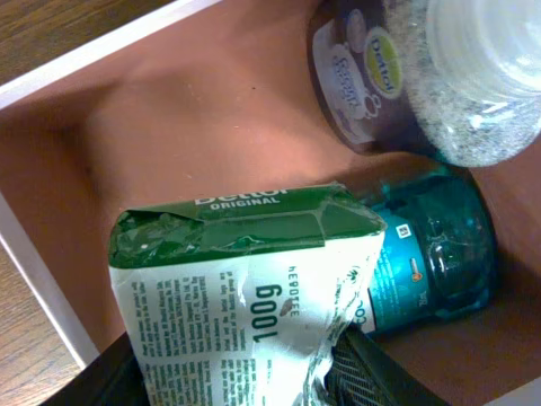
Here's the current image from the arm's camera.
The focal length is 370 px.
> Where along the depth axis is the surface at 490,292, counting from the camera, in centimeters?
Roughly 20.6 centimeters
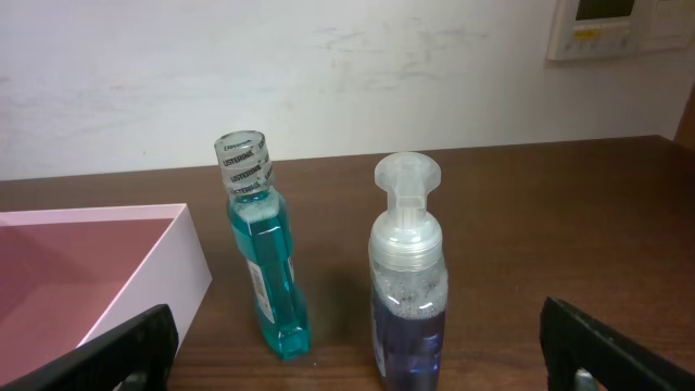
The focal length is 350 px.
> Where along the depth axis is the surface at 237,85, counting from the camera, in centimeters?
Roughly 56.8 centimeters
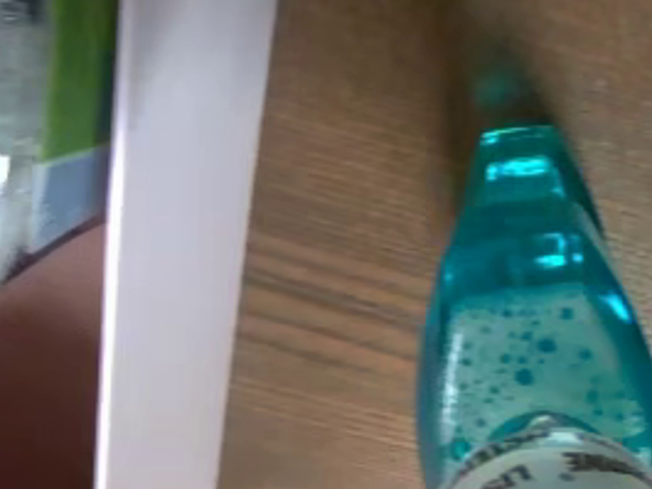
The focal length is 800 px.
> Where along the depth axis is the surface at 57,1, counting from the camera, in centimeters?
Roughly 14.5 centimeters
